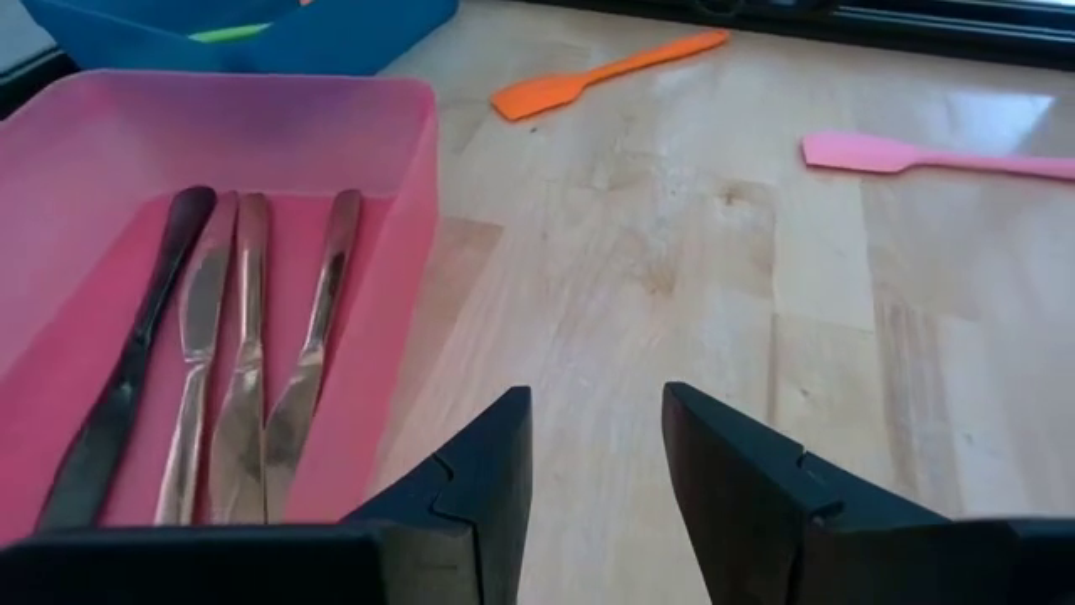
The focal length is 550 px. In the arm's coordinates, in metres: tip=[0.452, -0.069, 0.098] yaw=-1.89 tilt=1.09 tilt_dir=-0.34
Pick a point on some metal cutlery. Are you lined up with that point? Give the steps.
Metal cutlery: pixel (247, 404)
Where the gripper would land if it went straight down: (558, 566)
Gap right in the picture ≈ -0.126 m
Gap up in the picture ≈ 0.059 m
Picture right, in the arm's axes = (cos(yaw), sin(yaw)) = (cos(-1.89), sin(-1.89)) = (-0.314, -0.949)
Picture up, in the arm's axes = (-sin(yaw), cos(yaw)) = (0.949, -0.314)
Move = gap right × picture right + gap up × picture up = -0.126 × (-0.314, -0.949) + 0.059 × (0.949, -0.314) = (0.096, 0.101) m
Goal = tip + move = (0.452, -0.069) + (0.096, 0.101) = (0.548, 0.032) m
Length of the move = √(0.096² + 0.101²) = 0.139 m
Lined up (within 0.02 m)? 0.139 ≥ 0.02, so no
